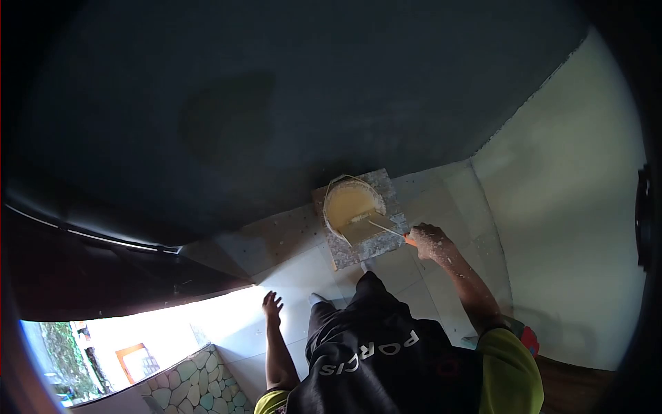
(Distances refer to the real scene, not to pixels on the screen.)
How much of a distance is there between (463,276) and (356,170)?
2.760 feet

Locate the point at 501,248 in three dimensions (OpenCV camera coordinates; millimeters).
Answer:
(1644, 285, 1483)

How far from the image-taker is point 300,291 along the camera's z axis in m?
1.462

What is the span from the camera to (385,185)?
1143 millimetres

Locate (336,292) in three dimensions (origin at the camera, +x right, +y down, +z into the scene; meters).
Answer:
(0.069, 0.532, 1.460)

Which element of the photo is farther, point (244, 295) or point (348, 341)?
point (244, 295)

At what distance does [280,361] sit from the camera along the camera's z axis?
45.5 cm

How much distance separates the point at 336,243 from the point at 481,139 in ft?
4.742

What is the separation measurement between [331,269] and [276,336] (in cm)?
94.5

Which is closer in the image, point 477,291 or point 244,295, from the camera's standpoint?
point 477,291

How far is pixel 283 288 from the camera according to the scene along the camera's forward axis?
1.480m

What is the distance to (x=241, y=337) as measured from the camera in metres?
1.359

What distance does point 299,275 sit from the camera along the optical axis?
59.15 inches

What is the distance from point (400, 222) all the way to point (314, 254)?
0.681 metres

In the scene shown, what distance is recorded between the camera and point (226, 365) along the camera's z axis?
1.310 metres

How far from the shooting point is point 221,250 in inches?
59.35

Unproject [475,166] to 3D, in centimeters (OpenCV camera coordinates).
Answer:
(135.2, -47.4, 154.2)

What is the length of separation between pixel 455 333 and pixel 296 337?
1307 millimetres

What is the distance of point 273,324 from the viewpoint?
1.972 ft

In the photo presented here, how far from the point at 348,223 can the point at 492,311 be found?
0.731 metres
